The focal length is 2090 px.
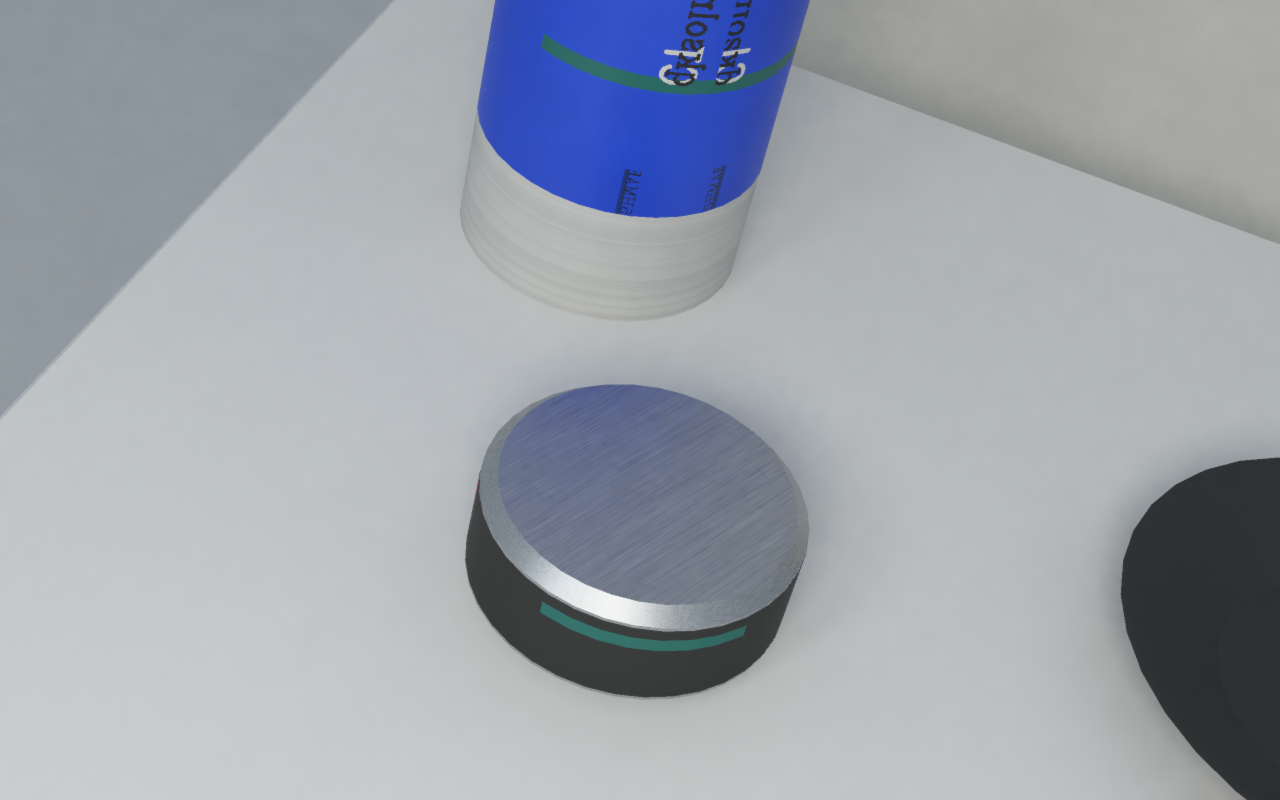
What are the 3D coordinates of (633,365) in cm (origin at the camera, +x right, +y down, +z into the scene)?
(-0.2, -1.0, 61.3)

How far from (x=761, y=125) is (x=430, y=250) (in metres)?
0.109

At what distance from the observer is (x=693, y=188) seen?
1.961 feet

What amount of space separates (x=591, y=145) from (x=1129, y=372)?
192mm

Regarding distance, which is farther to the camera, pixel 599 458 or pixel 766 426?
pixel 766 426

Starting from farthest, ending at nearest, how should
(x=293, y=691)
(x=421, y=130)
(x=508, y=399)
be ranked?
(x=421, y=130) → (x=508, y=399) → (x=293, y=691)

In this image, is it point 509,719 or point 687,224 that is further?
point 687,224

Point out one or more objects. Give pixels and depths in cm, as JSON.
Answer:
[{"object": "can", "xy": [634, 541], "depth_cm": 51.2}]

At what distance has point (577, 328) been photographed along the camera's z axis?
62.0cm

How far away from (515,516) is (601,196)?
12.2 cm

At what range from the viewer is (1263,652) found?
0.571 m

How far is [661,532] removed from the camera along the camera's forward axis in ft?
1.693

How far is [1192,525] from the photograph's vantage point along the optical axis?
0.584 m

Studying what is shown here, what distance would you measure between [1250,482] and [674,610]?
0.196 meters

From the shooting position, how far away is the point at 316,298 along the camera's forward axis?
608 mm

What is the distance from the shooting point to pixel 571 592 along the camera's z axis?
499mm

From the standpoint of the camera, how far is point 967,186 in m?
0.714

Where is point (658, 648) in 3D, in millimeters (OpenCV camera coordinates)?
(4, 60, 503)
